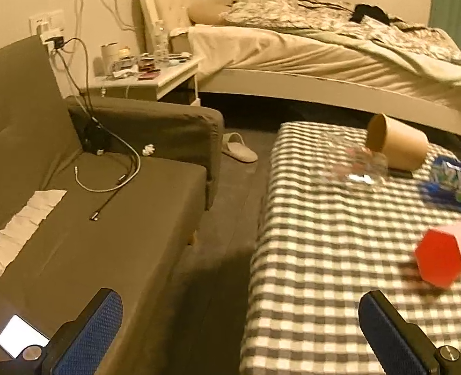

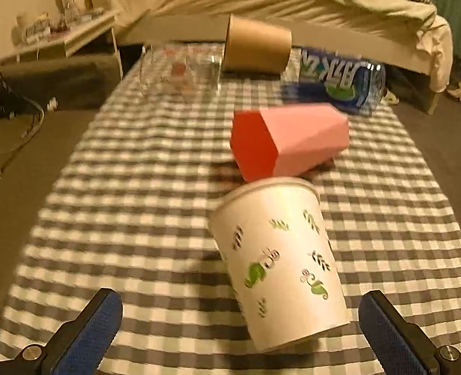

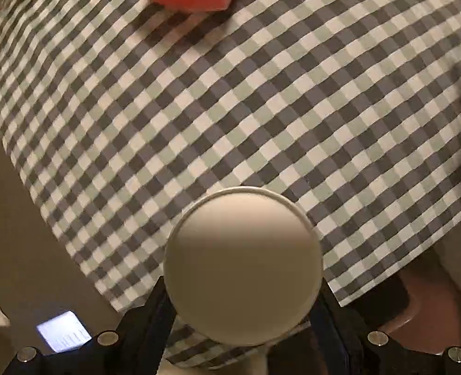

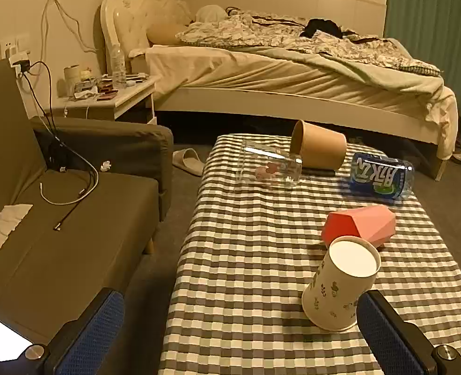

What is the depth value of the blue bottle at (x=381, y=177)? approx. 43.2 centimeters
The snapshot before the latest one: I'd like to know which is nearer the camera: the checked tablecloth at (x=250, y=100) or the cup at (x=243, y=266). the cup
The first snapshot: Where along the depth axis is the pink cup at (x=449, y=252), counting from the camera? approx. 22.5 centimeters
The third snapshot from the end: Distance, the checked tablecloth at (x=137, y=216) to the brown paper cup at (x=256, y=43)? approx. 27.5 centimeters
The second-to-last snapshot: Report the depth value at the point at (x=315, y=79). approx. 14.4 centimeters
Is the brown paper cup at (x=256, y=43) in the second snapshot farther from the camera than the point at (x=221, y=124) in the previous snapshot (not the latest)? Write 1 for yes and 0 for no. 1
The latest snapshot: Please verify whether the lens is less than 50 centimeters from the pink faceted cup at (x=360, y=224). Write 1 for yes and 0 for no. 1
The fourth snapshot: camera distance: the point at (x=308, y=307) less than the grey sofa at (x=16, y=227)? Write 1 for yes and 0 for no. 1
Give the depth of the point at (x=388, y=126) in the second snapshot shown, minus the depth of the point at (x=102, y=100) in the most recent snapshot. -72.7 centimeters
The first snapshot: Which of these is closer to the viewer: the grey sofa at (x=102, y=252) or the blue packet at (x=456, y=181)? the blue packet
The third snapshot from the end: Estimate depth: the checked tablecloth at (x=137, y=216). approx. 21.9 centimeters
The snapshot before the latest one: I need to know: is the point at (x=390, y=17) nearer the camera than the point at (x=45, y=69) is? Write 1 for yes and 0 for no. 1
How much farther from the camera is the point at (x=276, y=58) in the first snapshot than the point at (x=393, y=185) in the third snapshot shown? 119.7 centimeters
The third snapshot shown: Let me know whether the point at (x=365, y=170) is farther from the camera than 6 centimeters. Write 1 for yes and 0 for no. 1
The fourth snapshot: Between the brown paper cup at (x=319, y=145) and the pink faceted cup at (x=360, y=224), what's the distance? approx. 20.7 centimeters
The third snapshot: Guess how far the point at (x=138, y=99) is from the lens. approx. 16.1 centimeters
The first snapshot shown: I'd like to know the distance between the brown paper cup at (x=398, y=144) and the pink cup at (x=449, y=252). approx. 20.7 centimeters
